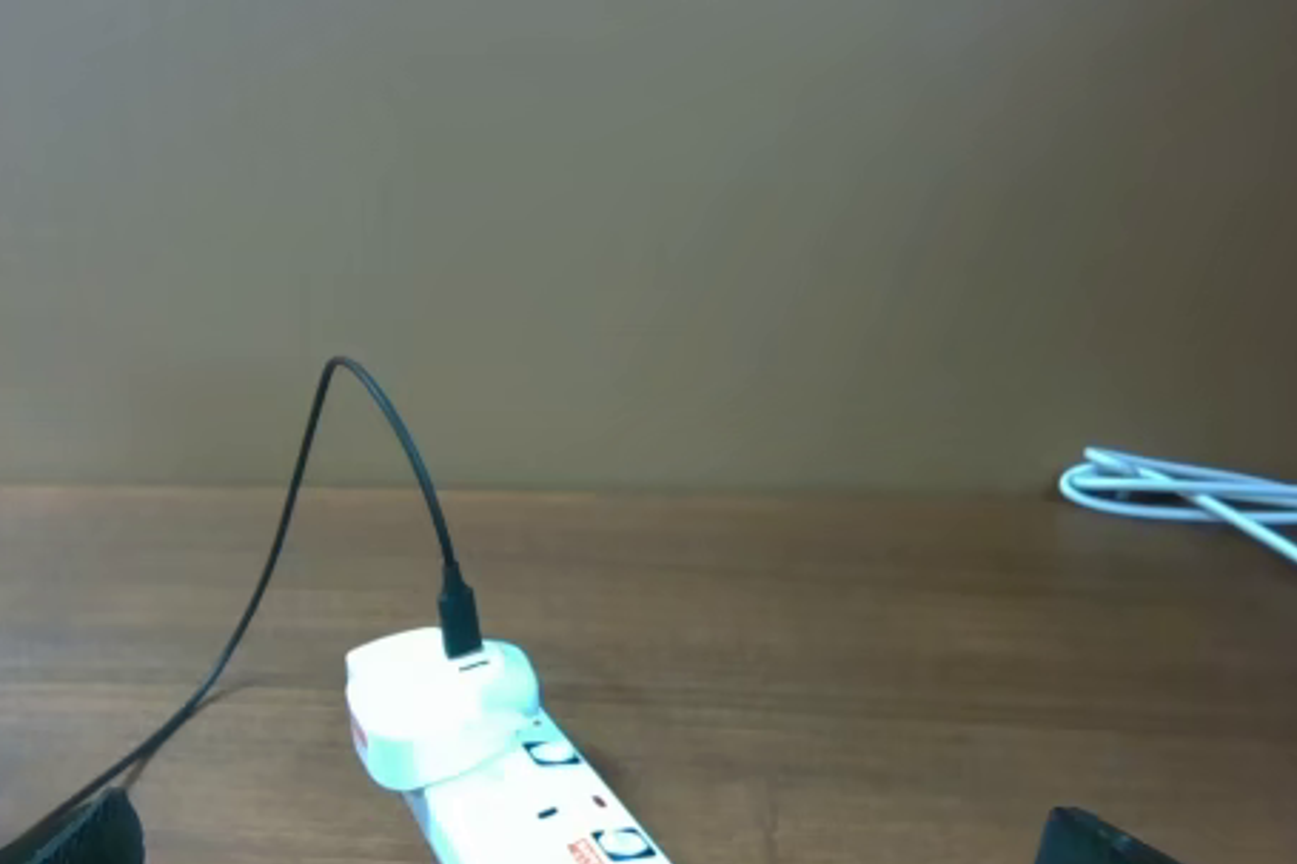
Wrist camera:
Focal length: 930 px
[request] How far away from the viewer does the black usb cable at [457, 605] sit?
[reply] Approximately 13.7 in
